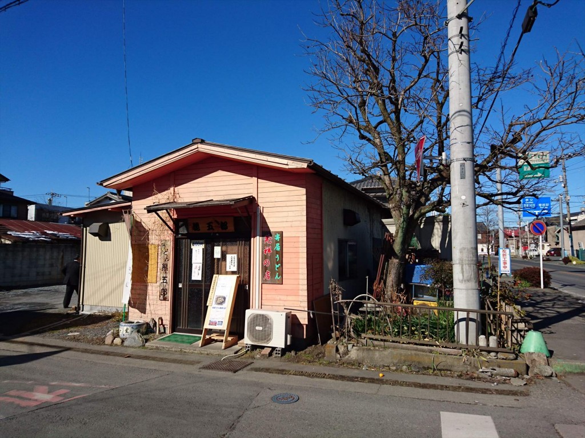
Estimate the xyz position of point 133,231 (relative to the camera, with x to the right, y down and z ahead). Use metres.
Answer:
(-4.34, 0.33, 10.20)

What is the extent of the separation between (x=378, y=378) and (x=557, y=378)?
2872 mm

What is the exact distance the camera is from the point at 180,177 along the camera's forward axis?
9.81 m

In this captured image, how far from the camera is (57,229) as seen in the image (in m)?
25.6

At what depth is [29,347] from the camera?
8953 millimetres

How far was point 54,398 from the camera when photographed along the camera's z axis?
18.2 ft

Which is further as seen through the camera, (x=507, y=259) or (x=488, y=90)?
(x=507, y=259)

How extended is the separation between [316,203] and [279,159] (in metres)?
1.52

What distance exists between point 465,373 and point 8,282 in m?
23.5

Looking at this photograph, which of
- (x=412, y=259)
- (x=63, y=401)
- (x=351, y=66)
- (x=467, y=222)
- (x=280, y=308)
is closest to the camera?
(x=63, y=401)

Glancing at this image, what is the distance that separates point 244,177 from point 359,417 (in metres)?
5.93

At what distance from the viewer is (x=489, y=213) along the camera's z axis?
94.4ft

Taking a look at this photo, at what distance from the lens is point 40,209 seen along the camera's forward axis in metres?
39.9

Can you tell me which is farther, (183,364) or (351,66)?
(351,66)

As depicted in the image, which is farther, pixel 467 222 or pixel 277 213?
pixel 277 213

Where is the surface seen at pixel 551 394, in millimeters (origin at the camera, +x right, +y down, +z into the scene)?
(3786, 2572, 5480)

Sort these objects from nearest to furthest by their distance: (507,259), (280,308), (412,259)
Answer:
1. (280,308)
2. (412,259)
3. (507,259)

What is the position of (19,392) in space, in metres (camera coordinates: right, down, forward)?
(-4.27, 2.71, 5.86)

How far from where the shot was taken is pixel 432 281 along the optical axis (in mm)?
10047

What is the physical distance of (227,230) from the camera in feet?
30.2

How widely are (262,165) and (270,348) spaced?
13.3 ft

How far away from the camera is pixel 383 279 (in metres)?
11.2

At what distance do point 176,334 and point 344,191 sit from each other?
19.9 feet
